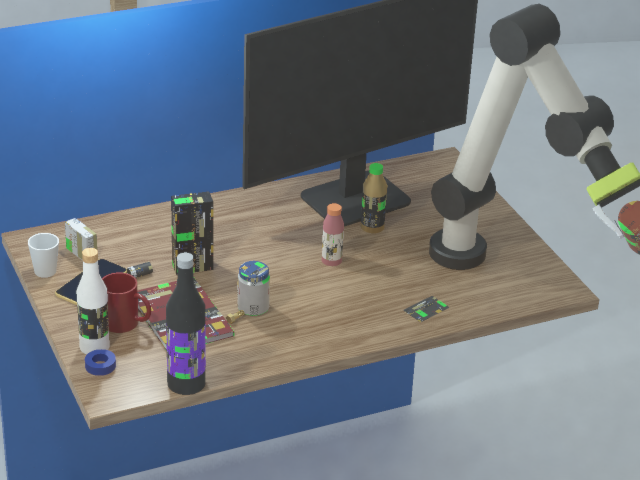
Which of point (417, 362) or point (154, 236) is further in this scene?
point (417, 362)

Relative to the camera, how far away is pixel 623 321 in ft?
16.531

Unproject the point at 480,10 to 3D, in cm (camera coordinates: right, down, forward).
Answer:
(63.0, -90.0, 644.6)

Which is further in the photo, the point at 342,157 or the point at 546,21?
the point at 342,157

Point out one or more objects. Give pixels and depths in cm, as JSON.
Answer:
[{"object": "monitor", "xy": [353, 92], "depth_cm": 365.8}, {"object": "bottle", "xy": [92, 305], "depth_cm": 324.2}]

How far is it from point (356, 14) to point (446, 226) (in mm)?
501

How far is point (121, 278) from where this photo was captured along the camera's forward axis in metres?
3.389

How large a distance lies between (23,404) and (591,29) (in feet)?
10.883

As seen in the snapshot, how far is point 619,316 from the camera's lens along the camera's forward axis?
16.600ft

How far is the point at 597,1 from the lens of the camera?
651.1 centimetres

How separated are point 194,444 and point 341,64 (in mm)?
1300

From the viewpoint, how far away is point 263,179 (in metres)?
3.639

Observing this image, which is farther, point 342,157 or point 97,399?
point 342,157

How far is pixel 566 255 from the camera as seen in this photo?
532.9 centimetres

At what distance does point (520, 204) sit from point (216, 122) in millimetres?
1929

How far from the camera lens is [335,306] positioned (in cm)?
348.0

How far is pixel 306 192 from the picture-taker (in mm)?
3835

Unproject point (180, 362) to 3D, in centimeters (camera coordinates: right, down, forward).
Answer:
(-26.9, 23.7, 317.3)
